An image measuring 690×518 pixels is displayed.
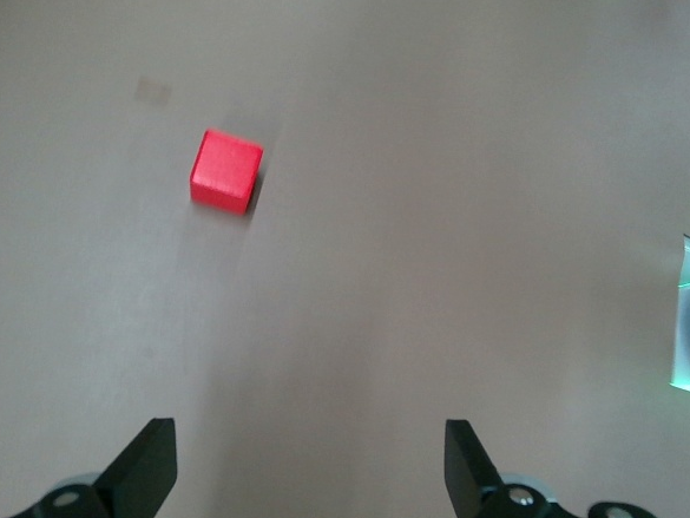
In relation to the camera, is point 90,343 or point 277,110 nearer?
point 90,343

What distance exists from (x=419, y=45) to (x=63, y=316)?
453mm

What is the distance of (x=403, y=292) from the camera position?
1.463 ft

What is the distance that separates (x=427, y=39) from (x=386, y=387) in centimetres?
39.0

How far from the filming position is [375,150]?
18.57 inches

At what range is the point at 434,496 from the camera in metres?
0.411

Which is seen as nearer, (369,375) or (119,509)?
(119,509)

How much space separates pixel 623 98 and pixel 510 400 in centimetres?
43.4

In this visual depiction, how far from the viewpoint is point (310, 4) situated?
487 millimetres

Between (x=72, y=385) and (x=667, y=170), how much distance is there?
2.331ft

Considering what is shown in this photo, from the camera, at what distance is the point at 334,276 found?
16.85 inches

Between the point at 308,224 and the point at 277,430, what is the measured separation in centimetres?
18.4

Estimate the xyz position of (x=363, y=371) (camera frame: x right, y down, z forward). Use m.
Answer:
(0.017, 0.102, 0.417)

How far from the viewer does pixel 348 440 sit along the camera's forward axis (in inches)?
15.71

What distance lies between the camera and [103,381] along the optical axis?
35.2 centimetres

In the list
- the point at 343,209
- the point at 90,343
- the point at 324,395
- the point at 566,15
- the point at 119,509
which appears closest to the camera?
the point at 119,509

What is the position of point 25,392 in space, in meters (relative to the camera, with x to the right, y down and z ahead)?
(-0.238, 0.099, 0.335)

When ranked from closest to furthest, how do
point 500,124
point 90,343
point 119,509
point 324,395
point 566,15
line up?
point 119,509 → point 90,343 → point 324,395 → point 500,124 → point 566,15

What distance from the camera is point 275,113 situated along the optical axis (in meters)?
0.446

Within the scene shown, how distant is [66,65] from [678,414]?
28.33 inches

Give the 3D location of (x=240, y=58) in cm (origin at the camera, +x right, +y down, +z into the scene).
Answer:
(-10.4, -19.8, 44.8)

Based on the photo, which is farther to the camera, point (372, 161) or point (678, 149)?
point (678, 149)

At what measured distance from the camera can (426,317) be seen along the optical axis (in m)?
0.447
